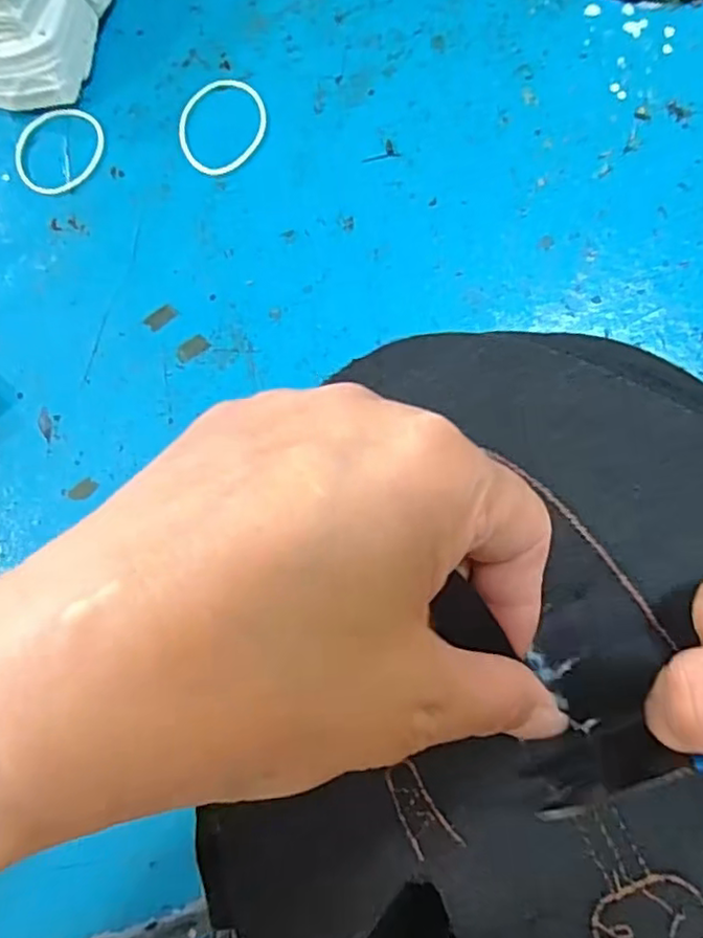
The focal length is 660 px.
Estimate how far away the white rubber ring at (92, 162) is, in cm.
30.6
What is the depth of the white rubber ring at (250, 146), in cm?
29.8
